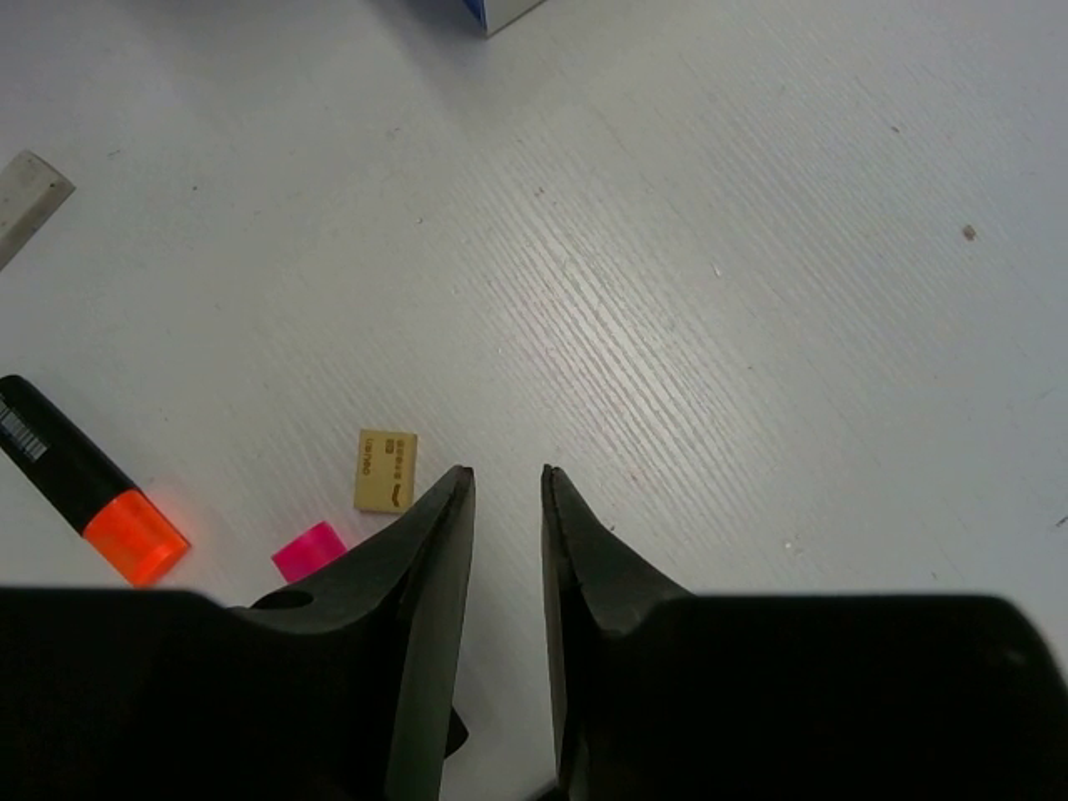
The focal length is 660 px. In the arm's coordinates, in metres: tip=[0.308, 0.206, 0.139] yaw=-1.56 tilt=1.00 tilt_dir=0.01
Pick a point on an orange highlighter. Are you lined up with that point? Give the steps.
Orange highlighter: pixel (105, 508)
Where the gripper would land if it went straight down: (518, 484)
Error right in the image ≈ -0.164 m
Error up in the image ≈ -0.011 m
Image right, in the arm's axes = (cos(yaw), sin(yaw)) = (cos(-1.56), sin(-1.56)) = (0.011, -1.000)
Image up, in the arm's axes = (-sin(yaw), cos(yaw)) = (1.000, 0.011)
Move = error right * image right + error up * image up = -0.164 * (0.011, -1.000) + (-0.011) * (1.000, 0.011) = (-0.013, 0.164) m
New position = tip + move = (0.308, 0.206) + (-0.013, 0.164) = (0.295, 0.370) m
Length of the move = sqrt((-0.013)^2 + 0.164^2) = 0.165 m
Lined up (within 0.02 m)? 0.165 >= 0.02, so no
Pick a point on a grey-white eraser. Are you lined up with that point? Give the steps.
Grey-white eraser: pixel (35, 191)
Where the gripper would land if it went straight down: (518, 484)
Error right in the image ≈ -0.207 m
Error up in the image ≈ 0.121 m
Image right, in the arm's axes = (cos(yaw), sin(yaw)) = (cos(-1.56), sin(-1.56)) = (0.011, -1.000)
Image up, in the arm's axes = (-sin(yaw), cos(yaw)) = (1.000, 0.011)
Move = error right * image right + error up * image up = -0.207 * (0.011, -1.000) + 0.121 * (1.000, 0.011) = (0.119, 0.208) m
New position = tip + move = (0.308, 0.206) + (0.119, 0.208) = (0.427, 0.414) m
Length of the move = sqrt(0.119^2 + 0.208^2) = 0.240 m
Lined up (within 0.02 m)? 0.240 >= 0.02, so no
